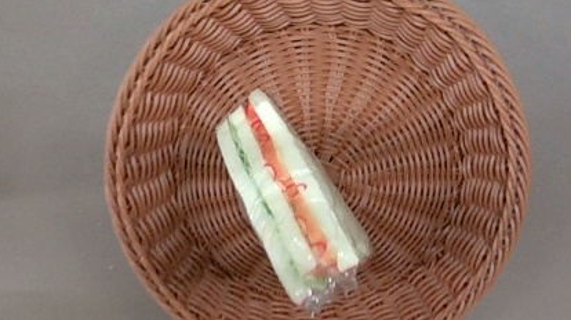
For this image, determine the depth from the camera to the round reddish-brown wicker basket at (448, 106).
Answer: 0.39 meters
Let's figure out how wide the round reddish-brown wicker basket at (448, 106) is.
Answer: 0.29 meters
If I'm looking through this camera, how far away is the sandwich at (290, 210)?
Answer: 0.33 meters
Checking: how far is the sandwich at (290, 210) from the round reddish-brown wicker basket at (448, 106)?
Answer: 0.15 meters
